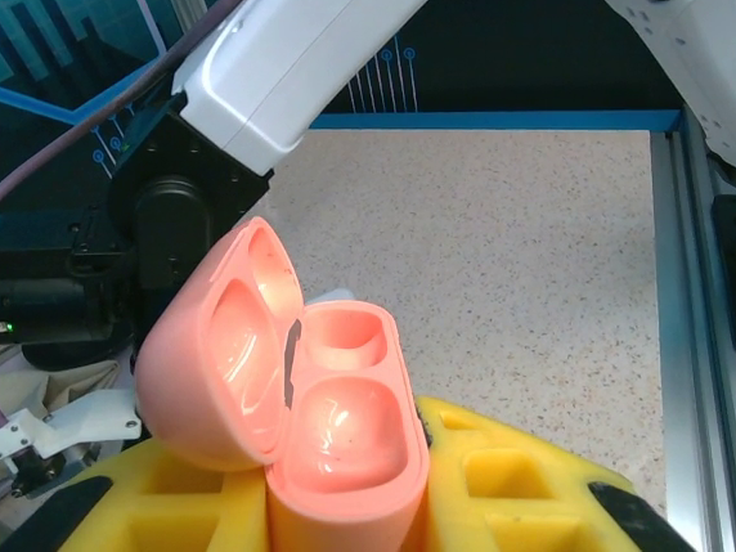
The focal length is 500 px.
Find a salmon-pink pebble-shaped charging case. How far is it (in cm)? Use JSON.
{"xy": [254, 378], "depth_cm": 6.7}
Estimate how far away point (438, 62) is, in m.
0.75
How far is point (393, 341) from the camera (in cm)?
9.2
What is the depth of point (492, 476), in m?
0.07
